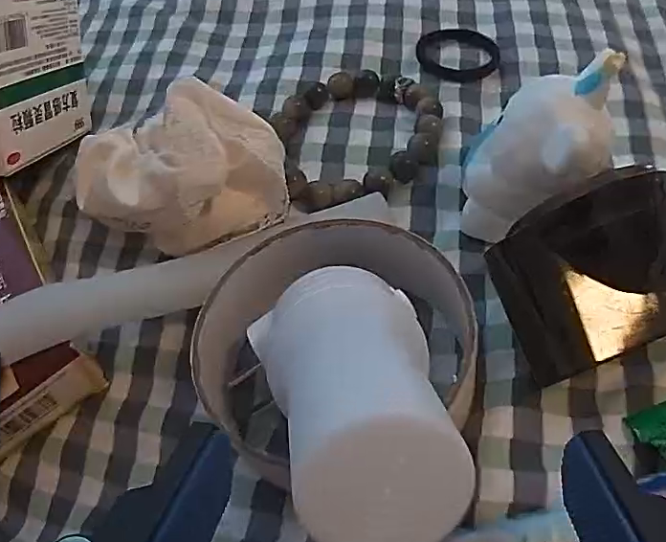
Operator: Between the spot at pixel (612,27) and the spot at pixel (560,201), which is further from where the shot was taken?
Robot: spot at pixel (612,27)
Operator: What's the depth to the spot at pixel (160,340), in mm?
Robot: 197
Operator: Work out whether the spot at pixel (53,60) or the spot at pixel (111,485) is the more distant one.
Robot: spot at pixel (53,60)
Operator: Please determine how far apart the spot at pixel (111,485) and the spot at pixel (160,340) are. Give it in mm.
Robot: 53
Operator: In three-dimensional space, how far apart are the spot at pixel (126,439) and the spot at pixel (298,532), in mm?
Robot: 67
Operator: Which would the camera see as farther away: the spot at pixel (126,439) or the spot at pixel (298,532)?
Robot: spot at pixel (126,439)
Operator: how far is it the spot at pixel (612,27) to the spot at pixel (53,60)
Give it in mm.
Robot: 266
